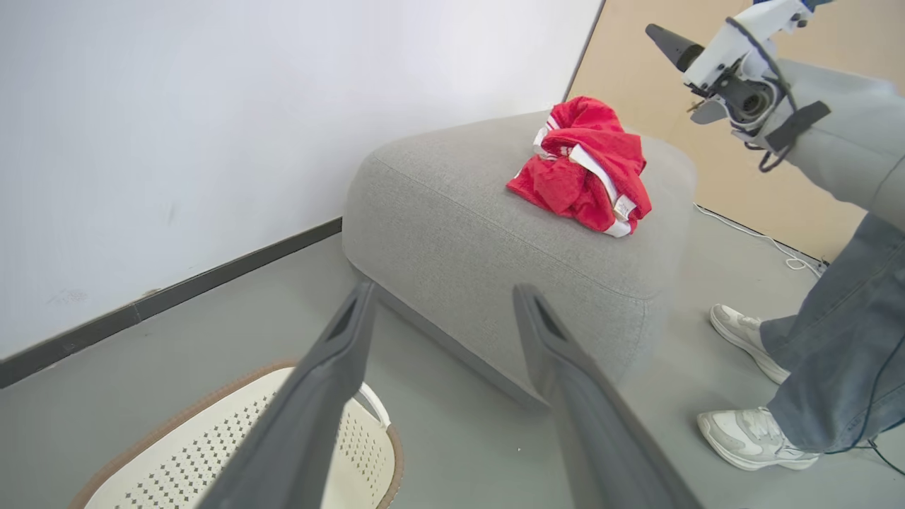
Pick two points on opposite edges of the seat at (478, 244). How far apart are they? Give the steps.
Actual size ~ 55.4 cm
Edge pixels: (344, 211), (676, 293)
Size in the image = sqrt((676 - 344)**2 + (293 - 211)**2) = 342 px
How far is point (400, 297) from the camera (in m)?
0.639
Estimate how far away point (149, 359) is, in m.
0.557
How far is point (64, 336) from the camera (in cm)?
51.1
